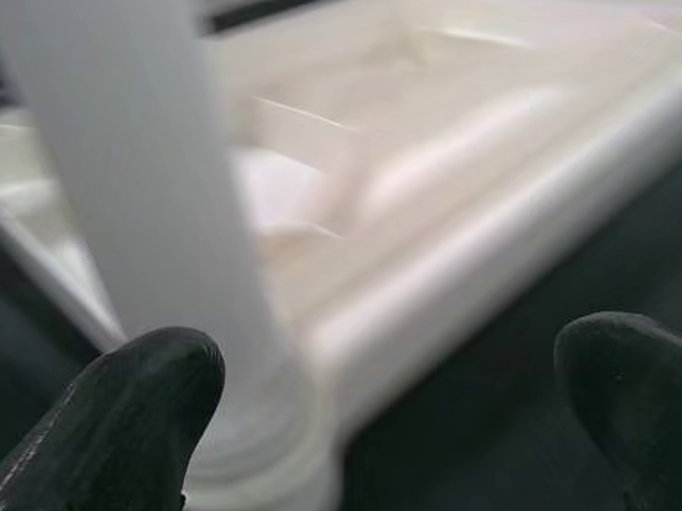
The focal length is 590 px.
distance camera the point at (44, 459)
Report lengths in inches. About 2.4 inches.
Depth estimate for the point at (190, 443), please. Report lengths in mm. About 86 millimetres.
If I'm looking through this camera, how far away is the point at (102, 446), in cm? About 6.2 centimetres.
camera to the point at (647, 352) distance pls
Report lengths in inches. About 3.1 inches.
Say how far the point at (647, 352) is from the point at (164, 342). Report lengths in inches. About 2.7 inches.
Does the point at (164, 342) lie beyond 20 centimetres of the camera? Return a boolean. False
